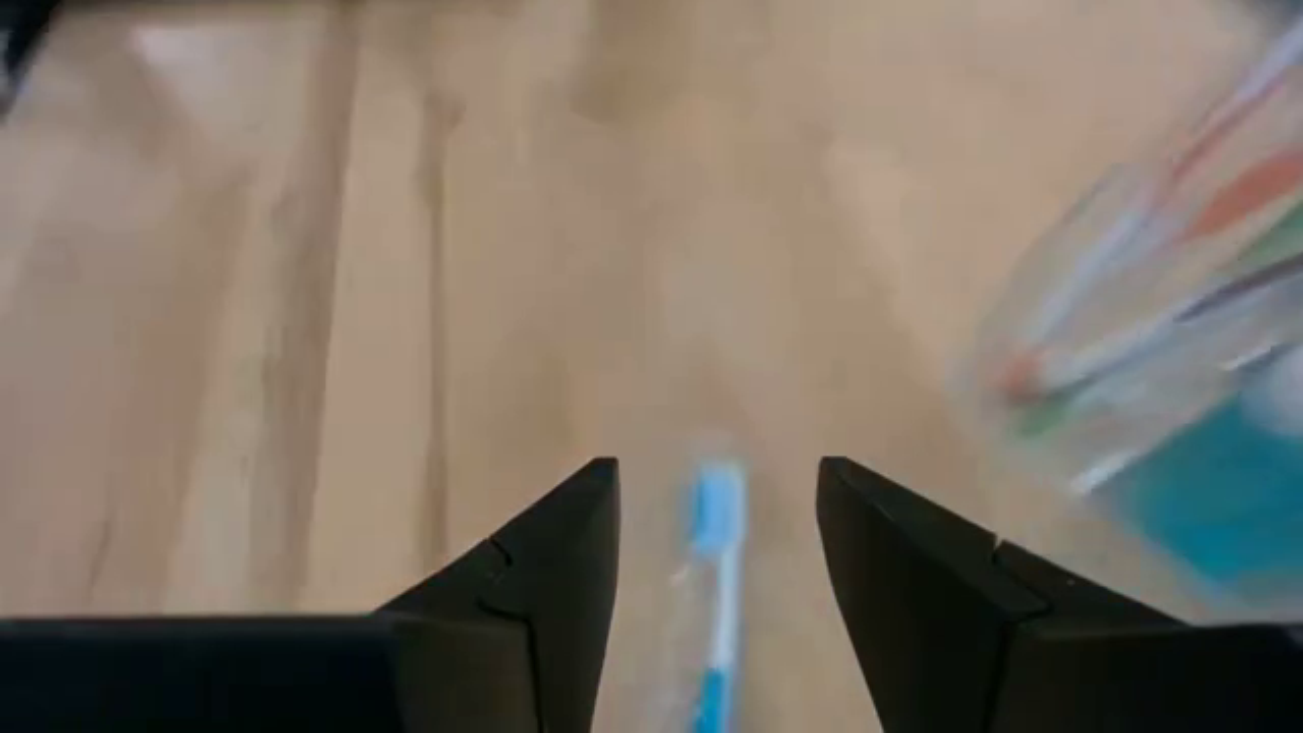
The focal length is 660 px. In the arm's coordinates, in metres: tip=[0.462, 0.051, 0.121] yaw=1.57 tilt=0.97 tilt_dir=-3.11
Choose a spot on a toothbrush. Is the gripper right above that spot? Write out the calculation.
Toothbrush: at (721, 477)
Where the gripper would land: (704, 642)
Offset right in the picture ≈ 0.008 m
Offset up in the picture ≈ 0.054 m
Picture right, in the arm's axes = (cos(yaw), sin(yaw)) = (cos(1.57), sin(1.57)) = (0.001, 1.000)
Picture up, in the arm's axes = (-sin(yaw), cos(yaw)) = (-1.000, 0.001)
Move = offset right · picture right + offset up · picture up = 0.008 · (0.001, 1.000) + 0.054 · (-1.000, 0.001) = (-0.054, 0.008) m
Target = tip + move = (0.462, 0.051) + (-0.054, 0.008) = (0.408, 0.059) m
Length of the move = √((-0.054)² + 0.008²) = 0.055 m
Lined up (within 0.02 m)? 0.055 ≥ 0.02, so no
